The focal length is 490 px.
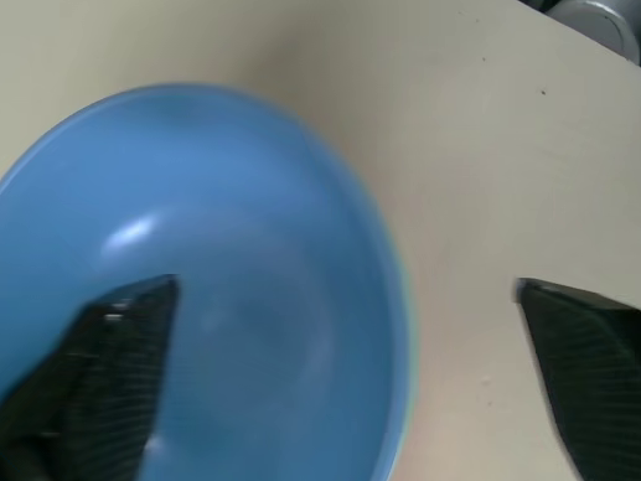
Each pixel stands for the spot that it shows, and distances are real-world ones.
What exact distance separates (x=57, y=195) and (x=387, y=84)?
0.415ft

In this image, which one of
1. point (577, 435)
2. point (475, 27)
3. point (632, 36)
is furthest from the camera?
point (632, 36)

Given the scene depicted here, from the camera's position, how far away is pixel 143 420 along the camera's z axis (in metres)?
0.08

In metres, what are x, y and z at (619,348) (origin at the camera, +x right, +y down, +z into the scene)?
(0.041, 0.015, 0.069)

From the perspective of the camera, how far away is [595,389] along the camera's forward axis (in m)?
0.08

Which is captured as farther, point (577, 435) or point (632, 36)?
point (632, 36)

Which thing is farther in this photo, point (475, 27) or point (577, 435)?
point (475, 27)

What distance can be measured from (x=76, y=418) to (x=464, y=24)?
7.73 inches

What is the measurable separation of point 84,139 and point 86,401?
106mm

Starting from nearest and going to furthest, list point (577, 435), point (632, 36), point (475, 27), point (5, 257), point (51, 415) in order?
point (51, 415) < point (577, 435) < point (5, 257) < point (475, 27) < point (632, 36)

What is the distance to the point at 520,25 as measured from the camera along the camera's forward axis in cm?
19.3

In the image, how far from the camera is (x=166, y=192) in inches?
6.37

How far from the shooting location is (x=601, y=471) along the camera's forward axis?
0.07 metres

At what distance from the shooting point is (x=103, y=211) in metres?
0.16

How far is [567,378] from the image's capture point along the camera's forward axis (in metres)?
0.09

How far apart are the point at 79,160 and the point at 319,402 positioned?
10.3 cm

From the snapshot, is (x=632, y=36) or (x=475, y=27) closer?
(x=475, y=27)

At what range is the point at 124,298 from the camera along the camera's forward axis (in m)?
0.08

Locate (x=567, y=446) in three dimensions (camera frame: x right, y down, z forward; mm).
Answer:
(42, 36, 84)

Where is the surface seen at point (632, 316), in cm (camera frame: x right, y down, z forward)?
(4.5, 1.1, 7.1)

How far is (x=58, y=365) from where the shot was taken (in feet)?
0.20

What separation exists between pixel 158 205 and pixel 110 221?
1.7cm

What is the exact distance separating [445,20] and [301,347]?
14.2 centimetres
